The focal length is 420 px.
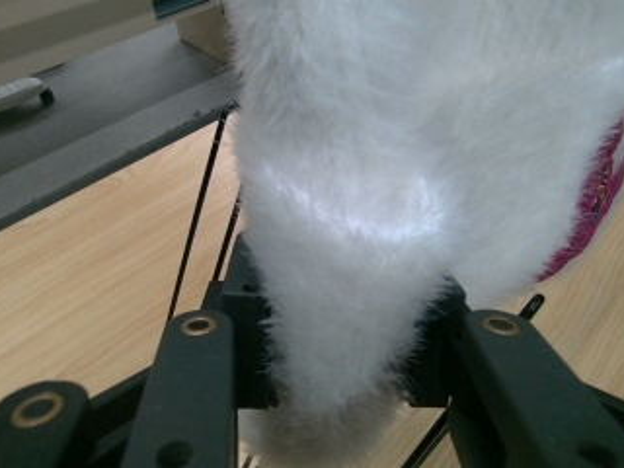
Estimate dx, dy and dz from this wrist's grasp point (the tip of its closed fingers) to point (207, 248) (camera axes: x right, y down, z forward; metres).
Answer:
(-0.094, 0.005, 0.256)

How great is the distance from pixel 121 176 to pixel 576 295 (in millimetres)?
430

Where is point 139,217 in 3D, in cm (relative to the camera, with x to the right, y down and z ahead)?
(-16.6, -1.6, 39.5)

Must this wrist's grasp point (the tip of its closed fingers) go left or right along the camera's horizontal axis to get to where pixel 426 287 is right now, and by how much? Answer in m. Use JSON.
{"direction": "right", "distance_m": 0.020}

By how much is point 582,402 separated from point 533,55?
56 millimetres

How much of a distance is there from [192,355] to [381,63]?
5.4 centimetres

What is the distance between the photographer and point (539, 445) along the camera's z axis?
1.97 inches

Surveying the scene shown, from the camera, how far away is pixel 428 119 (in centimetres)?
7.3

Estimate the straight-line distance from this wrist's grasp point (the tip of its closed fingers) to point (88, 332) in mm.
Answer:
274

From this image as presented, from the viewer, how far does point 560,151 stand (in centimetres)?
8.7

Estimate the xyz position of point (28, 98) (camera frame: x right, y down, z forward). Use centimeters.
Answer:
(-108.7, -52.0, 153.0)

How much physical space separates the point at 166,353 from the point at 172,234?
0.333 metres

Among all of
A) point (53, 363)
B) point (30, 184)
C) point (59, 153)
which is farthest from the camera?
point (59, 153)

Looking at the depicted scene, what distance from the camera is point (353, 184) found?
0.237 ft

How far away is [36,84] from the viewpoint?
1518 mm

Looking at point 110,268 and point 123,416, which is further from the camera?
point 110,268

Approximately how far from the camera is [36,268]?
1.160ft

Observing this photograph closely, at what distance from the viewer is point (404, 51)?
0.066m

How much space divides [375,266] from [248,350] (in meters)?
0.030

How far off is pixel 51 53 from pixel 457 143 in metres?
1.409

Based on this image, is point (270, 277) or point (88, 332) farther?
point (88, 332)

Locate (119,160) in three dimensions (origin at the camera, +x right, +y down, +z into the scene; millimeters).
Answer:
(-641, -244, 1362)

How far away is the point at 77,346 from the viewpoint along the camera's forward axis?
306 millimetres

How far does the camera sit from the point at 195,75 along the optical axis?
1.733m

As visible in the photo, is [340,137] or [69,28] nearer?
[340,137]

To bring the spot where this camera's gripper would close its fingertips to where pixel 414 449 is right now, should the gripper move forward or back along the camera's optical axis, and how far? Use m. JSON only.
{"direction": "forward", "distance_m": 0.153}

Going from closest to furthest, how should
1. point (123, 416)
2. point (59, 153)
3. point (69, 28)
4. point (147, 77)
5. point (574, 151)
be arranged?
point (123, 416)
point (574, 151)
point (69, 28)
point (59, 153)
point (147, 77)
